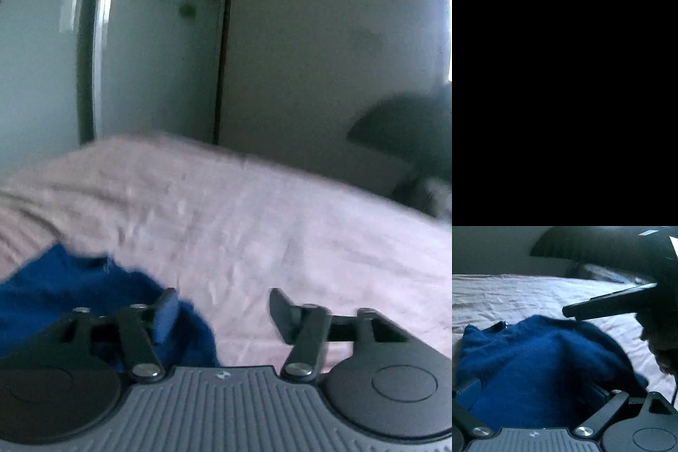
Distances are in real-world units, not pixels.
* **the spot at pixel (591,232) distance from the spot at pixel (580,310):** 138cm.
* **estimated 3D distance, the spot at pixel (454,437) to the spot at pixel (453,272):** 159cm.
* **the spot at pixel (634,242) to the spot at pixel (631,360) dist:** 152cm.
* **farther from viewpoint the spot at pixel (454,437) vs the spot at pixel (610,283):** The spot at pixel (610,283).
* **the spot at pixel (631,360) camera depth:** 28cm.
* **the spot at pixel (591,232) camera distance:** 126cm.
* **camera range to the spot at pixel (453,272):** 120cm.
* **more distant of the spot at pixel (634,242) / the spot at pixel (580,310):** The spot at pixel (634,242).
